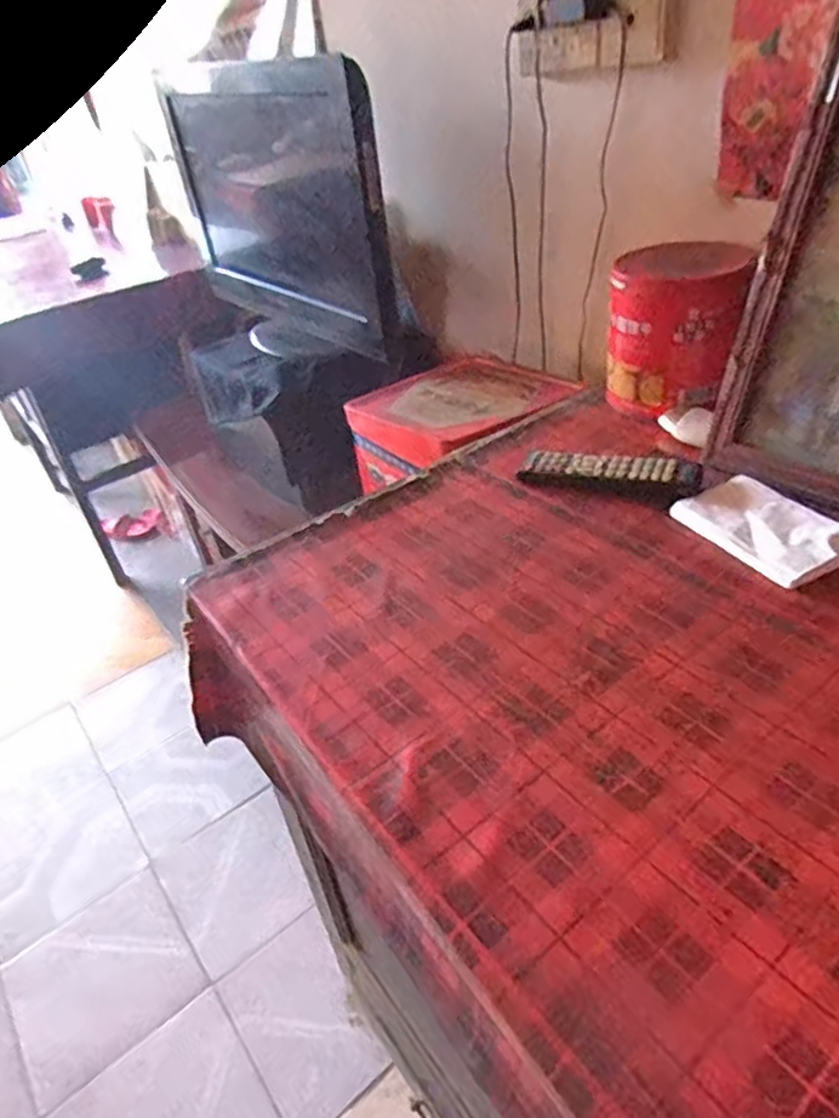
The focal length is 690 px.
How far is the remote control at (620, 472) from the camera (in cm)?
71.6
